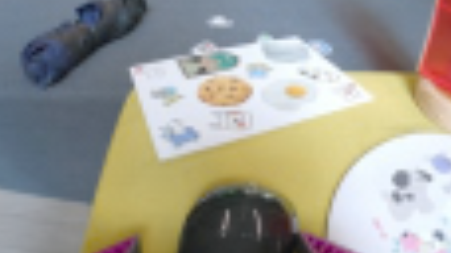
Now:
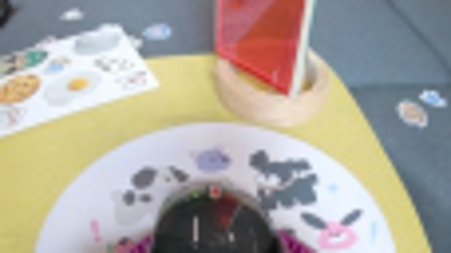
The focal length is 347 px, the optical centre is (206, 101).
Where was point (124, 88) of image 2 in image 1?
[345, 99]
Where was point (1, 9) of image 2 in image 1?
[140, 7]
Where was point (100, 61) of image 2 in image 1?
[305, 70]
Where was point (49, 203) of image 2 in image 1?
[323, 208]
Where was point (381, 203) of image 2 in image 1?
out of view
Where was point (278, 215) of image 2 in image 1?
out of view
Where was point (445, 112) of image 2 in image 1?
out of view
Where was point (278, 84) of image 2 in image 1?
out of view
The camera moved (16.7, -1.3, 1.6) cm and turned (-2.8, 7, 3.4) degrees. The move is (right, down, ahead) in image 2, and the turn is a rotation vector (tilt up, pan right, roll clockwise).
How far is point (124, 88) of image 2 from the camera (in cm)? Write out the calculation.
In image 1: (345, 99)
Lens distortion: too large to triangulate
Depth by eye ≈ 31.0 cm
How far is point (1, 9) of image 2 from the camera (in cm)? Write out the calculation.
In image 1: (140, 7)
Lens distortion: too large to triangulate
Depth by eye ≈ 50.2 cm
